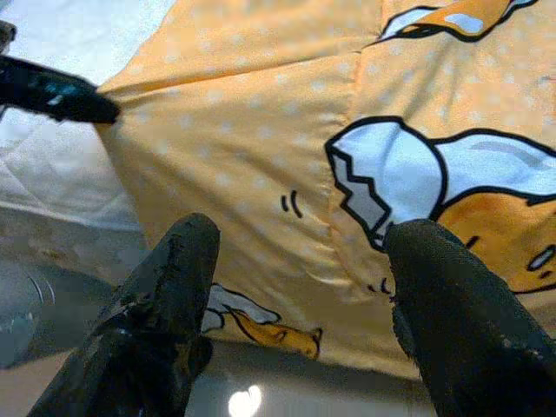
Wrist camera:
- What's the distance from my viewpoint to the hanging blanket at [287, 148]?
- 288 millimetres
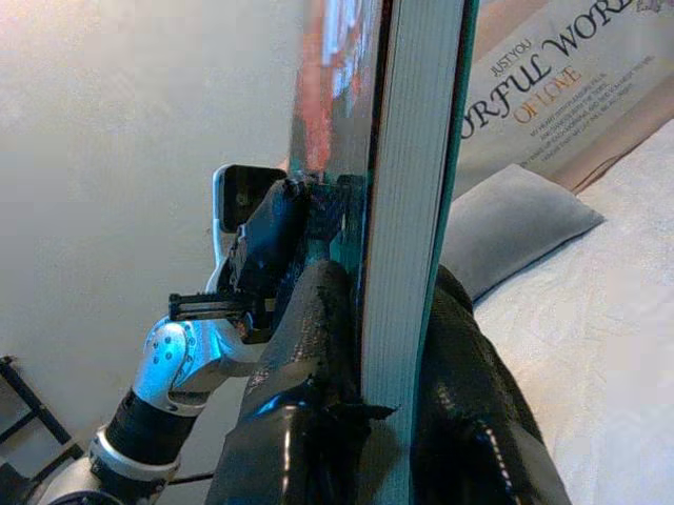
- What's the distance from my viewpoint to point [497, 124]?
- 928 millimetres
